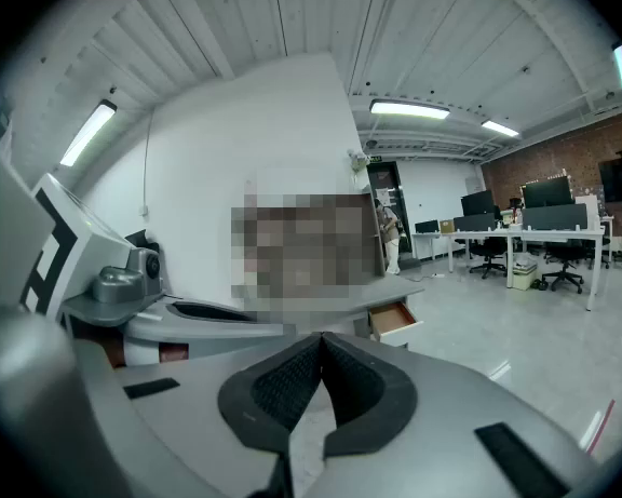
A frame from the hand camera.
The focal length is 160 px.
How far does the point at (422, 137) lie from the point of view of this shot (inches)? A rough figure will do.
100 inches
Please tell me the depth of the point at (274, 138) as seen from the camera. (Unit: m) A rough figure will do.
1.08 meters
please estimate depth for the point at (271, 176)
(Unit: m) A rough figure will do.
1.10 meters
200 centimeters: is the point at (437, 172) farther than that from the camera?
yes
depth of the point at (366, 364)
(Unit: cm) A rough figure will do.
6 centimeters
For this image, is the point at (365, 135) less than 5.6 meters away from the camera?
yes
